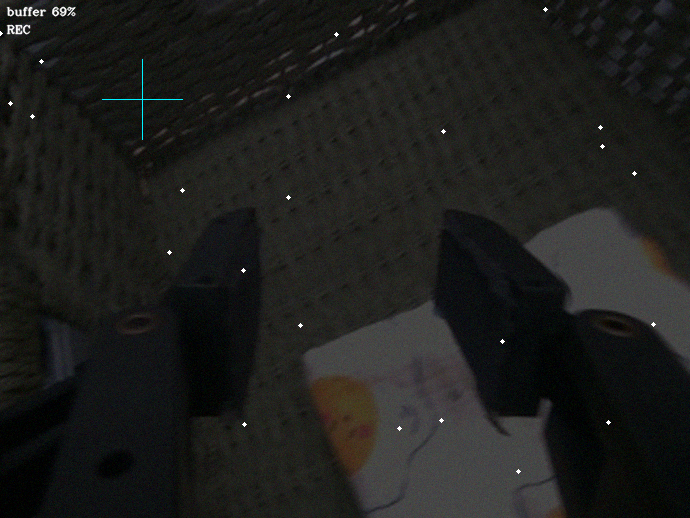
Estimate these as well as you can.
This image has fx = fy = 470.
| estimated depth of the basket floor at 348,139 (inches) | 10.2 |
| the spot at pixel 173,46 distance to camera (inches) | 9.3 |
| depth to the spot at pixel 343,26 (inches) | 10.6 |
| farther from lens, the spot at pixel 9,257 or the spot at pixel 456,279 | spot at pixel 9,257 |
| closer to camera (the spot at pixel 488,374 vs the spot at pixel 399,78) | spot at pixel 488,374 |
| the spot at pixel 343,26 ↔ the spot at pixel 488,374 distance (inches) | 9.5 |
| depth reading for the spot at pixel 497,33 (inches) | 10.5 |
